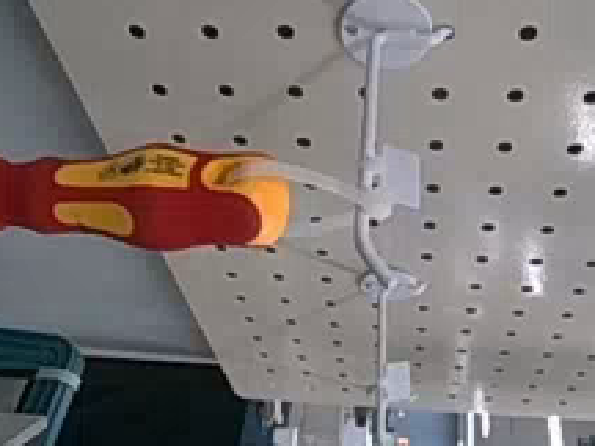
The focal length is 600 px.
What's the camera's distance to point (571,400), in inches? 18.2 inches
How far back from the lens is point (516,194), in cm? 27.1 centimeters
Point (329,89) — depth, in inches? 9.3 inches
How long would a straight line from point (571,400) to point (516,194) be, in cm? 27.0 centimeters
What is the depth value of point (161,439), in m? 1.599 meters
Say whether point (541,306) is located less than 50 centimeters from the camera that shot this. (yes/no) yes
